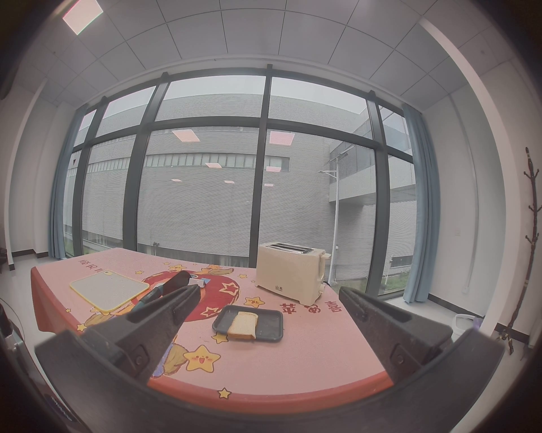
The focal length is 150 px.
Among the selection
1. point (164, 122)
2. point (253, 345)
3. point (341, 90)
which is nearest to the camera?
point (253, 345)

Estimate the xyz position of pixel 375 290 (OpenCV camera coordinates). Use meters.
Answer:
(1.285, 0.892, 1.459)

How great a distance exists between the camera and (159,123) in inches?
51.84

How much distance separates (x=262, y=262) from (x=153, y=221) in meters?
1.61

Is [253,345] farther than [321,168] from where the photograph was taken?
No

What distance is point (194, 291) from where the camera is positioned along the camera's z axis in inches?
3.35

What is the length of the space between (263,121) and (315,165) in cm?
70.9

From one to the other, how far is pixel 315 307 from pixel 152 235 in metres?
1.83

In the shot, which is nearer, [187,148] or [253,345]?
[253,345]

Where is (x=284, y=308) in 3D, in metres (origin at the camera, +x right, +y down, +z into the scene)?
(0.042, 0.270, 0.396)

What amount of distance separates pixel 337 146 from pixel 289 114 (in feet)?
2.13

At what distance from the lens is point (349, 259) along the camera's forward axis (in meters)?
1.56

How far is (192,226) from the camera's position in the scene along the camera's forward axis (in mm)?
1461

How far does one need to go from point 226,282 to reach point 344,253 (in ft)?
4.72

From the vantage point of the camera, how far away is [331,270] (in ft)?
5.06

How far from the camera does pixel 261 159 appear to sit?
1351mm

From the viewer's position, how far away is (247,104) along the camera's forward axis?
1454mm

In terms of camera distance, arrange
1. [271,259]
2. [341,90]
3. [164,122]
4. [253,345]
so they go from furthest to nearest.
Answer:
[341,90], [164,122], [271,259], [253,345]

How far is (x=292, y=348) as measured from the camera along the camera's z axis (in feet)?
0.79

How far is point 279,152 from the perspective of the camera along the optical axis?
4.803 ft

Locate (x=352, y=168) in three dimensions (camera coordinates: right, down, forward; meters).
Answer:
(0.943, -0.571, 1.532)

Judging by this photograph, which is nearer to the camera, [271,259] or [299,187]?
[271,259]

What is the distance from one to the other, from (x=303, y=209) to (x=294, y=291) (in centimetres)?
113.5
